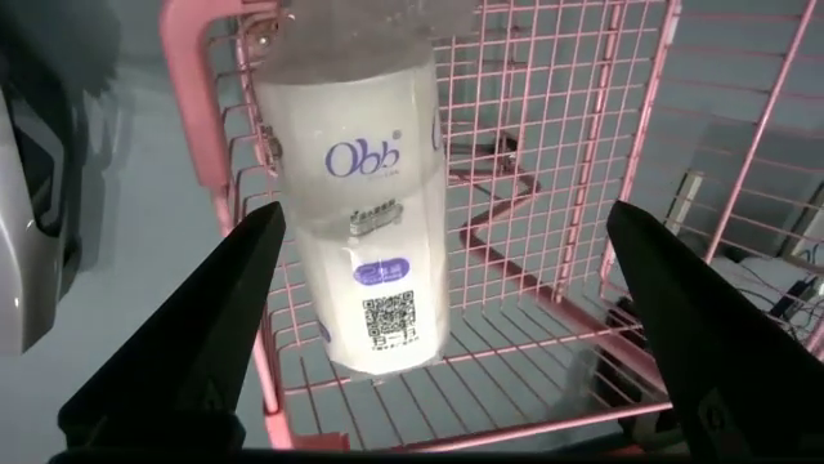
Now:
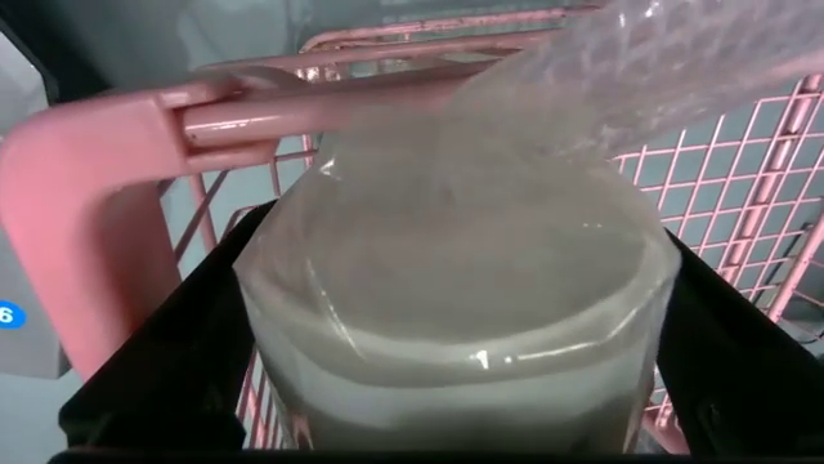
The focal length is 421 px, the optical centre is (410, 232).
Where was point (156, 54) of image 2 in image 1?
[94, 35]
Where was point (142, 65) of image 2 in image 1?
[80, 45]
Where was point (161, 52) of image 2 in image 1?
[99, 32]
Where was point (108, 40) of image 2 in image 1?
[43, 21]
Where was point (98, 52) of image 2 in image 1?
[33, 33]
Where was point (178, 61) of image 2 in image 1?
[117, 40]
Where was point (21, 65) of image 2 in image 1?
out of view
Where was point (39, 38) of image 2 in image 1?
out of view
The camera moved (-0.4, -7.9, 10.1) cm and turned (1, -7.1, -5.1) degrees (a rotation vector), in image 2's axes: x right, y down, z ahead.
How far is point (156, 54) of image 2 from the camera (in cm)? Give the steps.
Match in image 1: (94, 35)
Lens distortion: small
Without the rotation = (94, 35) rotated by (-1, 7.1, 5.1) degrees = (187, 36)
Parallax in x = 187 − 156 = 31 px
Pixels from centre = 187 − 410 = -223 px
Depth = (focal length × move right − pixels from centre × move ahead) / parallax = (421 × (-0.4) − (-223) × 10.1) / 31 = (-168.4 − (-2252.3)) / 31 = 2083.9 / 31 = 67.2 cm
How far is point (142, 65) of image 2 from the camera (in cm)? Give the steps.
Match in image 1: (80, 45)
Lens distortion: small
Without the rotation = (80, 45) rotated by (-1, 7.1, 5.1) degrees = (175, 44)
Parallax in x = 175 − 142 = 33 px
Pixels from centre = 175 − 410 = -235 px
Depth = (focal length × move right − pixels from centre × move ahead) / parallax = (421 × (-0.4) − (-235) × 10.1) / 33 = (-168.4 − (-2373.5)) / 33 = 2205.1 / 33 = 66.8 cm
